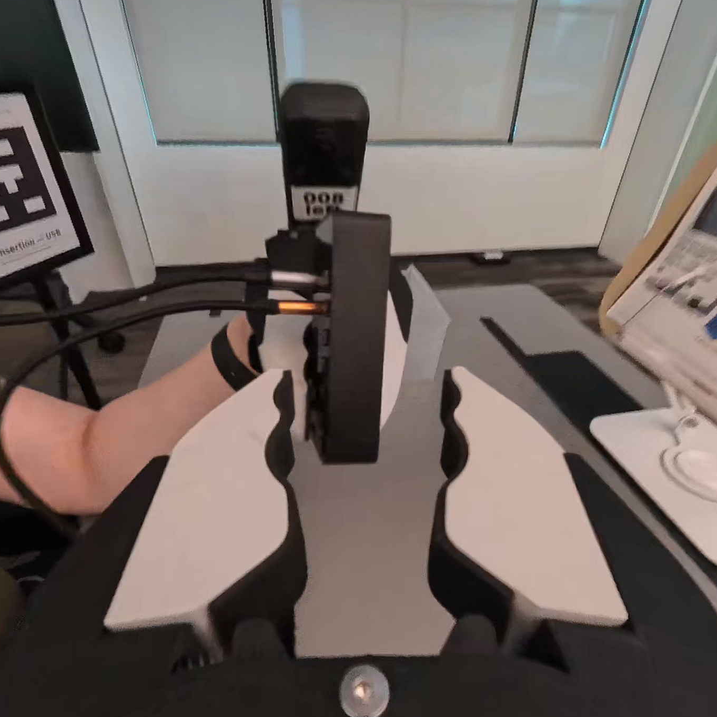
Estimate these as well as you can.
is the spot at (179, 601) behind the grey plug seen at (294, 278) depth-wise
No

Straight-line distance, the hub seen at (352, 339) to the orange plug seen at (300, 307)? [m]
0.037 m

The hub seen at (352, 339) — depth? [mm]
178 mm

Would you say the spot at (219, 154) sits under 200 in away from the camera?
Yes

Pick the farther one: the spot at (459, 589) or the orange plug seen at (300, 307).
The orange plug seen at (300, 307)

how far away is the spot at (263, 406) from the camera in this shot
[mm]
108 mm

